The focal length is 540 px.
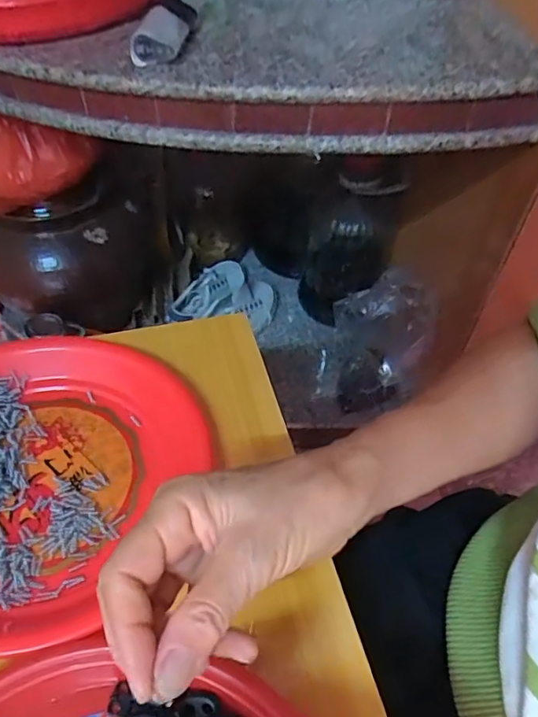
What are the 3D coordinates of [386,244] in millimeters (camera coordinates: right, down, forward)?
(203, -187, 1030)

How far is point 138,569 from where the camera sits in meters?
0.195

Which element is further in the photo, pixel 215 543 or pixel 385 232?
pixel 385 232

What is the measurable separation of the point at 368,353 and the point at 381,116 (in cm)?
49.7

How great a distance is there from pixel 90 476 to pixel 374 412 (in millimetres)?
698

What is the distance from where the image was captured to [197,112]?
599 mm

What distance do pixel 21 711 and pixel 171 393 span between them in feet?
0.742

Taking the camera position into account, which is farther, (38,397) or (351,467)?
(38,397)

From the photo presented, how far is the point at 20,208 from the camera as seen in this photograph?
0.827 m

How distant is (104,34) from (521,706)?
0.713 m

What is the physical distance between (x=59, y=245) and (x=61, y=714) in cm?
74.0

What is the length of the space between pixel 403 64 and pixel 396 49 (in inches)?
1.25

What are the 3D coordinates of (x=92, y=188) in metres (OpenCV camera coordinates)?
(-0.274, -0.246, 0.856)

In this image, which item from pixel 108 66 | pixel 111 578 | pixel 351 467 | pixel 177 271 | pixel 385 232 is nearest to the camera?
pixel 111 578

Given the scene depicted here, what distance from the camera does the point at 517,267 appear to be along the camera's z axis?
26.58 inches

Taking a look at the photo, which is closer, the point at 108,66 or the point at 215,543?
the point at 215,543

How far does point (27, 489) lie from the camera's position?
1.115ft

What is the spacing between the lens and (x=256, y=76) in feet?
1.883

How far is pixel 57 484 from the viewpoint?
0.343 metres

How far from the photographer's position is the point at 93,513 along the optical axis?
0.329 metres

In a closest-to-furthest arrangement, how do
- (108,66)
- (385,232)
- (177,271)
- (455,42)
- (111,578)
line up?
(111,578) < (108,66) < (455,42) < (385,232) < (177,271)

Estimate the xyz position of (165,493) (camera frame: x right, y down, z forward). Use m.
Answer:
(-0.044, 0.058, 0.218)

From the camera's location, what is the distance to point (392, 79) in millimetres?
577
